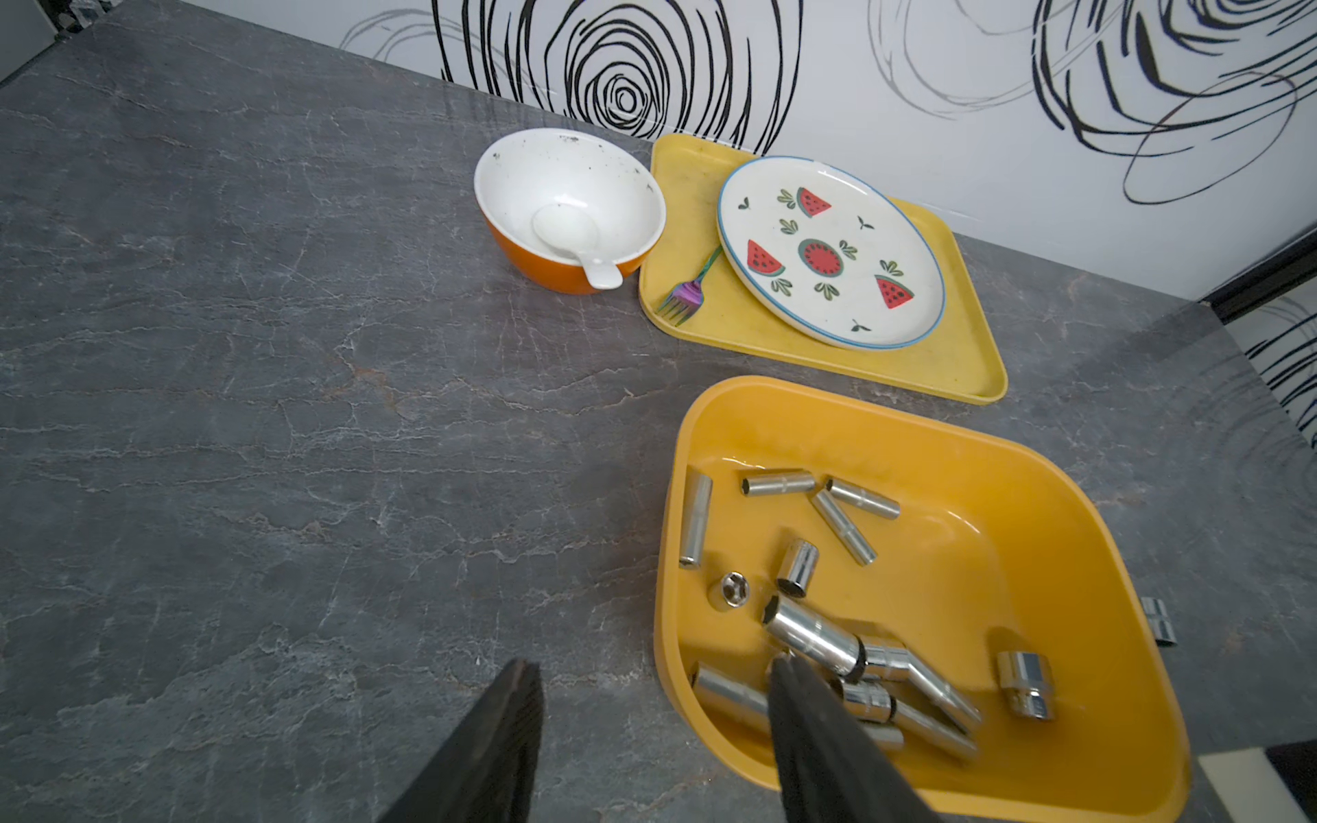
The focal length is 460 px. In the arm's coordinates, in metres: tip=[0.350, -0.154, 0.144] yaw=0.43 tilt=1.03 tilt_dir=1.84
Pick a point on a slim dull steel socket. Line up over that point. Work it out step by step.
Slim dull steel socket: at (820, 498)
Going straight down, the gripper lands at: (574, 698)
Error right in the image ≈ 0.138 m
Error up in the image ≈ 0.099 m
Image right, in the arm's axes = (cos(yaw), sin(yaw)) = (cos(0.43), sin(0.43)) = (0.909, 0.417)
Image up, in the arm's axes = (-sin(yaw), cos(yaw)) = (-0.417, 0.909)
Move = error right × image right + error up × image up = 0.138 × (0.909, 0.417) + 0.099 × (-0.417, 0.909) = (0.084, 0.148) m
Goal = tip + move = (0.350, -0.154) + (0.084, 0.148) = (0.434, -0.006) m
Distance to move = √(0.084² + 0.148²) = 0.170 m
Lined up to begin with (within 0.02 m)? 0.170 ≥ 0.02, so no
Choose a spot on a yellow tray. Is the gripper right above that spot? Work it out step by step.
Yellow tray: at (999, 570)
Going straight down, the gripper lands at: (574, 698)
Error right in the image ≈ 0.260 m
Error up in the image ≈ 0.067 m
Image right, in the arm's axes = (cos(yaw), sin(yaw)) = (cos(0.43), sin(0.43)) = (0.909, 0.417)
Image up, in the arm's axes = (-sin(yaw), cos(yaw)) = (-0.417, 0.909)
Move = error right × image right + error up × image up = 0.260 × (0.909, 0.417) + 0.067 × (-0.417, 0.909) = (0.208, 0.169) m
Goal = tip + move = (0.350, -0.154) + (0.208, 0.169) = (0.558, 0.015) m
Distance to move = √(0.208² + 0.169²) = 0.268 m
Lined up (within 0.02 m)? 0.268 ≥ 0.02, so no
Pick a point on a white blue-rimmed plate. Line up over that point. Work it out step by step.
White blue-rimmed plate: at (830, 255)
Going straight down, the gripper lands at: (574, 698)
Error right in the image ≈ 0.190 m
Error up in the image ≈ 0.310 m
Image right, in the arm's axes = (cos(yaw), sin(yaw)) = (cos(0.43), sin(0.43)) = (0.909, 0.417)
Image up, in the arm's axes = (-sin(yaw), cos(yaw)) = (-0.417, 0.909)
Move = error right × image right + error up × image up = 0.190 × (0.909, 0.417) + 0.310 × (-0.417, 0.909) = (0.043, 0.361) m
Goal = tip + move = (0.350, -0.154) + (0.043, 0.361) = (0.393, 0.207) m
Distance to move = √(0.043² + 0.361²) = 0.364 m
Lined up to begin with (within 0.02 m)? 0.364 ≥ 0.02, so no
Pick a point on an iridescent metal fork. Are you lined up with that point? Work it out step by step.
Iridescent metal fork: at (683, 301)
Going straight down, the gripper lands at: (574, 698)
Error right in the image ≈ 0.056 m
Error up in the image ≈ 0.232 m
Image right, in the arm's axes = (cos(yaw), sin(yaw)) = (cos(0.43), sin(0.43)) = (0.909, 0.417)
Image up, in the arm's axes = (-sin(yaw), cos(yaw)) = (-0.417, 0.909)
Move = error right × image right + error up × image up = 0.056 × (0.909, 0.417) + 0.232 × (-0.417, 0.909) = (-0.046, 0.234) m
Goal = tip + move = (0.350, -0.154) + (-0.046, 0.234) = (0.304, 0.080) m
Distance to move = √((-0.046)² + 0.234²) = 0.238 m
Lined up (within 0.02 m)? 0.238 ≥ 0.02, so no
